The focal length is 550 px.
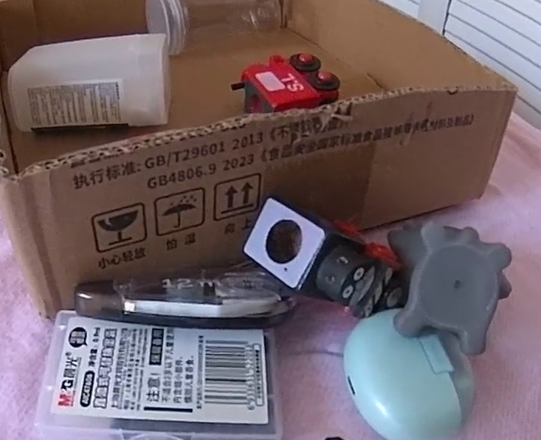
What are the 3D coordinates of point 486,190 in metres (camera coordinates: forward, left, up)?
(0.326, -0.135, 0.022)

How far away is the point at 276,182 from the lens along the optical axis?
22.3cm

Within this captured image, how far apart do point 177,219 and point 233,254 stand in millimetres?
38

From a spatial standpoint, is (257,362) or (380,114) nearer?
(257,362)

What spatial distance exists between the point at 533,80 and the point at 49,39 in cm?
53.2

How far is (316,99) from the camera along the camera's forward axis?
296mm

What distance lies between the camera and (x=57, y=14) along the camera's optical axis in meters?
0.36

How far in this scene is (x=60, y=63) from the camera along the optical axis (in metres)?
0.27

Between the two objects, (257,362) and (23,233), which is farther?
(257,362)

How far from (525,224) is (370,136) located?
0.454 feet

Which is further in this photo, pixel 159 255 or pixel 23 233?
pixel 159 255

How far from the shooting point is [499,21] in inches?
24.25

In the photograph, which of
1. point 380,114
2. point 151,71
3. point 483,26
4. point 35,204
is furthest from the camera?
point 483,26

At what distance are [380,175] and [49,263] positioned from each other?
0.15 meters

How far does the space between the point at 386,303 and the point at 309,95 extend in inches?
5.05

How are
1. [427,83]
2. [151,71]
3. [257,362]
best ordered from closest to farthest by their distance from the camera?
1. [257,362]
2. [151,71]
3. [427,83]

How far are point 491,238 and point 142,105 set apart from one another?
0.20 meters

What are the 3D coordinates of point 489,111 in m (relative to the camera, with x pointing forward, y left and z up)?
(0.261, -0.113, 0.057)

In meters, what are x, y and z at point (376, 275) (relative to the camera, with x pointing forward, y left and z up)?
(0.210, -0.041, -0.020)

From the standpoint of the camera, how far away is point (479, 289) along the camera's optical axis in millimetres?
191

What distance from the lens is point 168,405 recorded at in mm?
181

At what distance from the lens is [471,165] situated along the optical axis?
11.07 inches

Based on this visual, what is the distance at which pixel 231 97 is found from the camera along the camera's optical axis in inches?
13.51
